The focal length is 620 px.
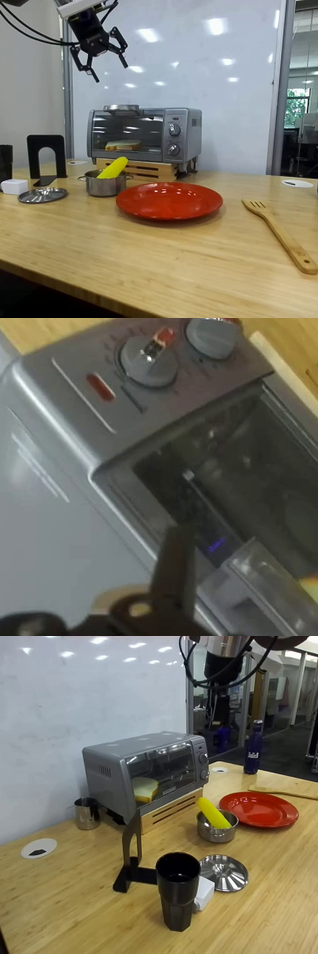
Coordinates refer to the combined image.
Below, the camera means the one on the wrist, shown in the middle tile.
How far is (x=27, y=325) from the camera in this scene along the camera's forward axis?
0.695 meters

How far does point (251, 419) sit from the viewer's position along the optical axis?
1.507ft

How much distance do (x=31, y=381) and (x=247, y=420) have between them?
0.173 m

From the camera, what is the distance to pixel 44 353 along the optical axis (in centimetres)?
37.2

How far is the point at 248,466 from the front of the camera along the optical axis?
0.485m

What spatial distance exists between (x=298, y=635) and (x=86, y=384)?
19.4 centimetres

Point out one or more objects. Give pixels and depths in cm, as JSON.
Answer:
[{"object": "handle", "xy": [294, 615], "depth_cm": 27.1}]

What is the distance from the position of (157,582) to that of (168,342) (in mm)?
294

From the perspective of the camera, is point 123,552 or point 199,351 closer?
point 123,552

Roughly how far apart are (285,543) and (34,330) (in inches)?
14.74

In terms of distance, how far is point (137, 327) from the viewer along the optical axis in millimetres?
410

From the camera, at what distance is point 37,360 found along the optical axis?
0.367 metres

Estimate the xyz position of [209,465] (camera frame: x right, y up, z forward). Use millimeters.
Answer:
(42, 10, 507)

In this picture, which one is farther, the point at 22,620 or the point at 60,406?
the point at 60,406

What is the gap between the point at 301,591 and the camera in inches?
10.88

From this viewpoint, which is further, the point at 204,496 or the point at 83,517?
the point at 204,496

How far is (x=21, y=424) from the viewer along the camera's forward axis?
368 mm

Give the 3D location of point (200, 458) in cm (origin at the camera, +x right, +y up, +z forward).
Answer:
(3.4, 1.5, 49.6)
